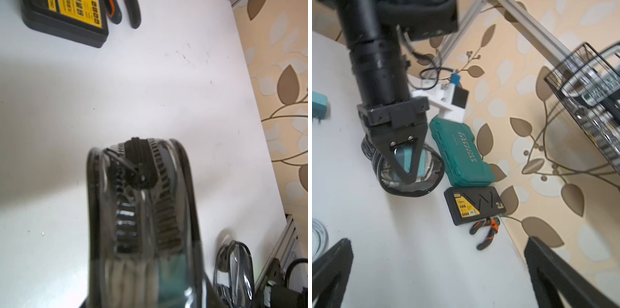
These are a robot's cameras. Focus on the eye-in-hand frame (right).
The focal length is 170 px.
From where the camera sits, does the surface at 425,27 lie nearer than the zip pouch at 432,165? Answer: Yes
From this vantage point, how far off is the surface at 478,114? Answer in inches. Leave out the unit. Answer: 28
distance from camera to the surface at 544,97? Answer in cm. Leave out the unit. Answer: 59
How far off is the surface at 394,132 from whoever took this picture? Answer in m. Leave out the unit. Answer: 0.19
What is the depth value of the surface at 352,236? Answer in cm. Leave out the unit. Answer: 25
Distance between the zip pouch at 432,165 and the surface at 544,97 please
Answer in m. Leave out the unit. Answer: 0.45
